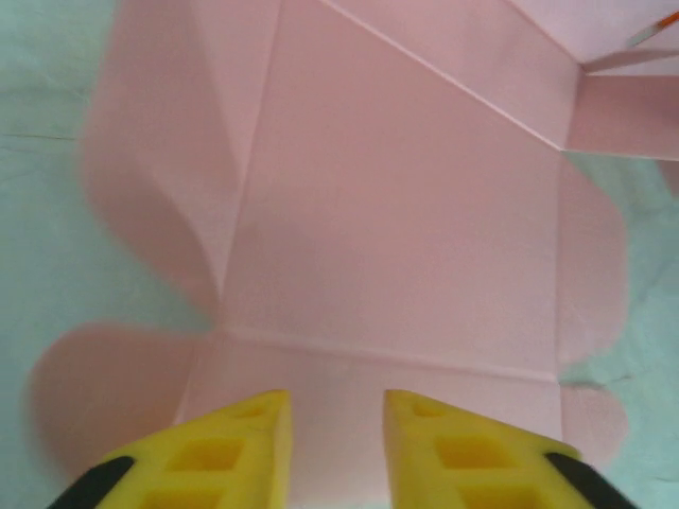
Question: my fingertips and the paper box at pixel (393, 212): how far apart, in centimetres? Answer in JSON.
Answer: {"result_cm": 8}

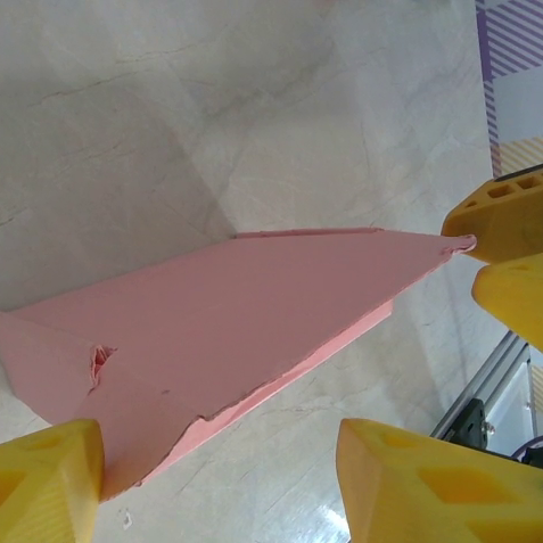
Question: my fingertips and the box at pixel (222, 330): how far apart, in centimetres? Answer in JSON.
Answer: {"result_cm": 4}

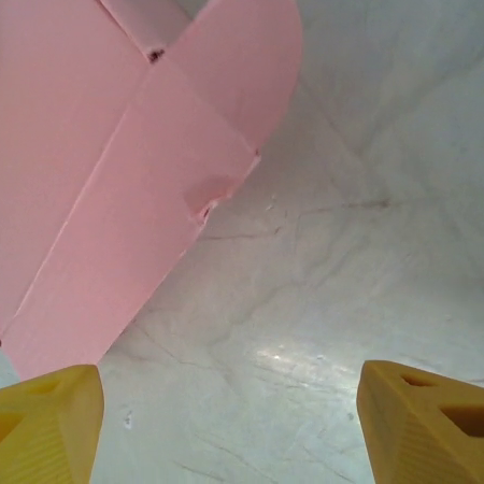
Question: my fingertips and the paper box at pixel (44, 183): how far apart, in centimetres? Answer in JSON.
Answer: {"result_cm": 10}

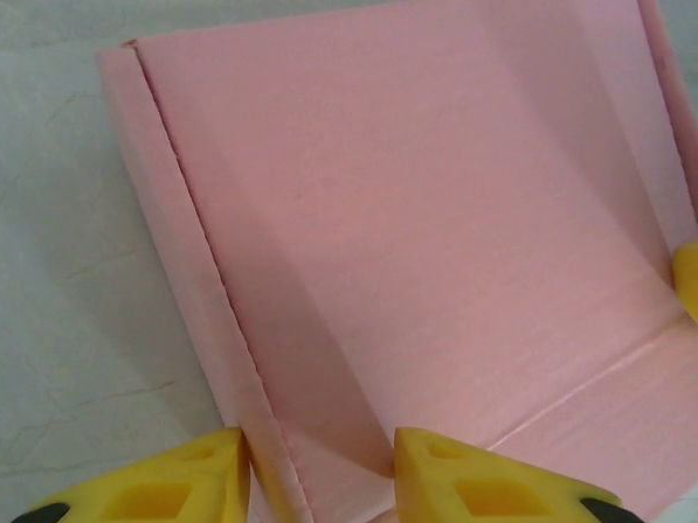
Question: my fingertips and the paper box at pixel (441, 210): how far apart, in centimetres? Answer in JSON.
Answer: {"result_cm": 6}

